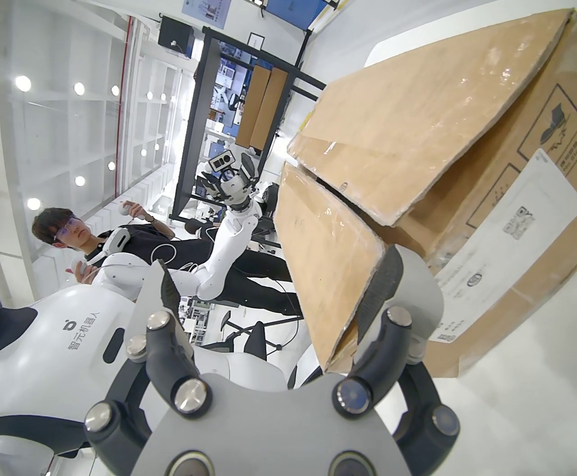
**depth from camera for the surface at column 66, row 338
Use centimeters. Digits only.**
34.8

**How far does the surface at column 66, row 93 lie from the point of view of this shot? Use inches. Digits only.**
122.6

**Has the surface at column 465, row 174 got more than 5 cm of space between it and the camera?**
Yes

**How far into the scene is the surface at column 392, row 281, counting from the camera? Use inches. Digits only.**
3.3

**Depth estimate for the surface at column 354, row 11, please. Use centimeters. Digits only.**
220.1

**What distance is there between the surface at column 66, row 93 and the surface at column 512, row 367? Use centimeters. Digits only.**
523.1

